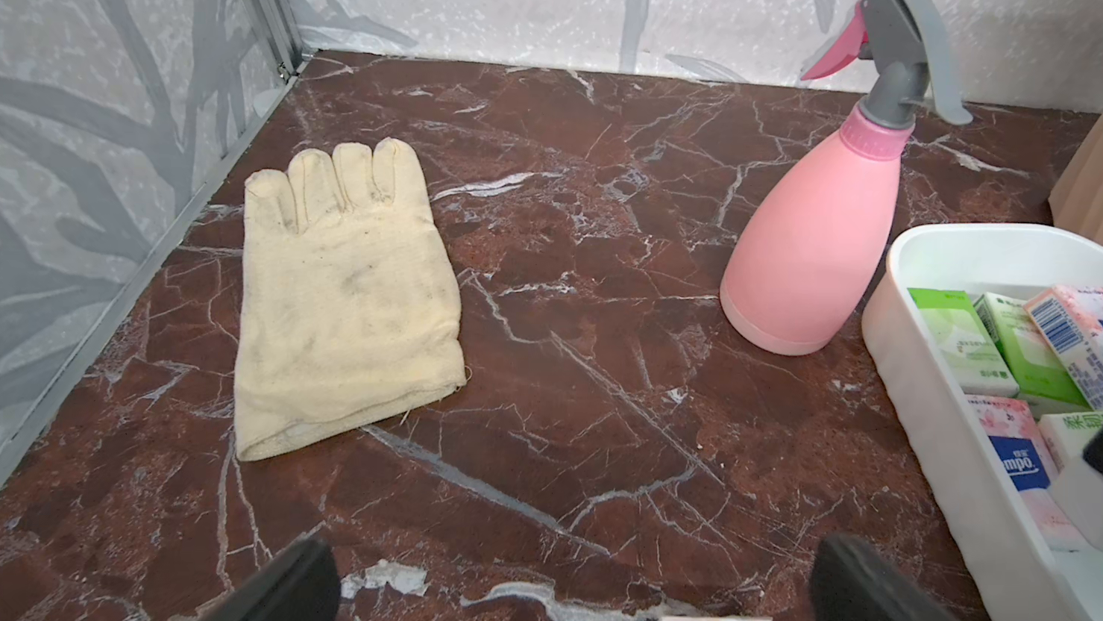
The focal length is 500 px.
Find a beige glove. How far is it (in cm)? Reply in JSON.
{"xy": [349, 351], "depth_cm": 32.0}
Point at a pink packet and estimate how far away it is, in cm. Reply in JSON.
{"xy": [1005, 417], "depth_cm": 28.5}
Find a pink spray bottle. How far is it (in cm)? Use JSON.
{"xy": [802, 268], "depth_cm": 28.9}
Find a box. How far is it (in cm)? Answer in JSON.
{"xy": [1050, 392], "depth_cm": 29.8}
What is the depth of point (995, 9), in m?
0.52
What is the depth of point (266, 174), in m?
0.40
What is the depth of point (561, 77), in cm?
53.8
